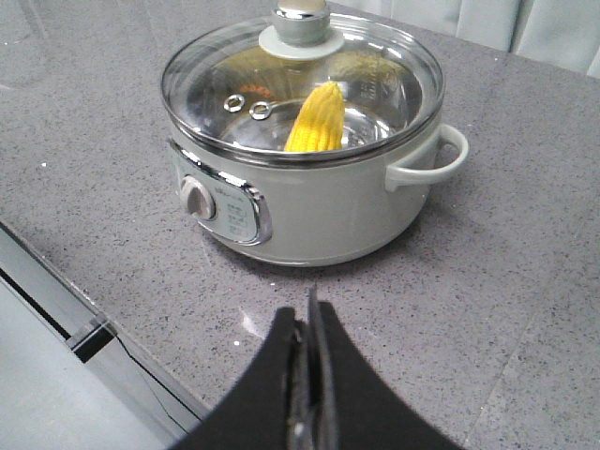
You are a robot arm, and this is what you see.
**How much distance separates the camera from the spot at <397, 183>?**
34.2 cm

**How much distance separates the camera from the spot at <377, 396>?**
7.4 cm

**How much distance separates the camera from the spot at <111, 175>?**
53.0 cm

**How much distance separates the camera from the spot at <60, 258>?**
45.0 cm

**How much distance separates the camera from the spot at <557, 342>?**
36.9 cm

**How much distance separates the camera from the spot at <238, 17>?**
80.4 cm

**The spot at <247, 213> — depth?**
35.2 cm

